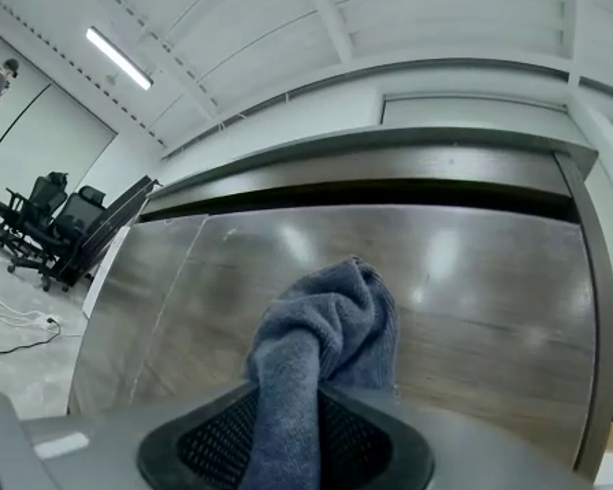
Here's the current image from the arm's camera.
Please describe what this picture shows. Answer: A gripper holds a blue cloth in front of a glossy, wood-grained brown-grey surface in a white-walled room, with dark office chairs in the background at the left.
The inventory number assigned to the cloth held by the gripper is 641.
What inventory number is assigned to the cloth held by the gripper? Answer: The inventory number of the cloth is 641.
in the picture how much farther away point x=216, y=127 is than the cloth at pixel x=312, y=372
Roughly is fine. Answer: About 247 centimetres
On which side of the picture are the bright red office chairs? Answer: The left, but they are black.
